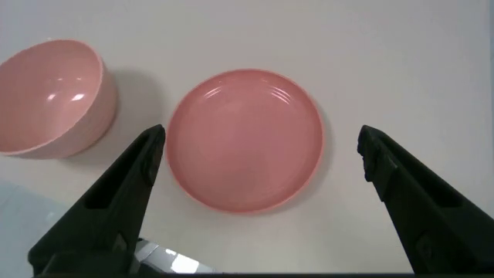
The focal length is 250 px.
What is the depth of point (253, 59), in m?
0.328
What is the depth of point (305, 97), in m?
0.274
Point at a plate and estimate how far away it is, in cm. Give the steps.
Location: (243, 139)
Endpoints: (244, 69), (244, 212)
Size in the image = 212 - 69 = 143 px
Actual size: about 16.2 cm
Distance from the camera = focal length * actual size / size in the image = 250 * 16.2 / 143 = 28.3 cm
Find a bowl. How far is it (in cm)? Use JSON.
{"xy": [50, 97], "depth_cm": 32.2}
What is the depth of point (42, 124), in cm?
31.6
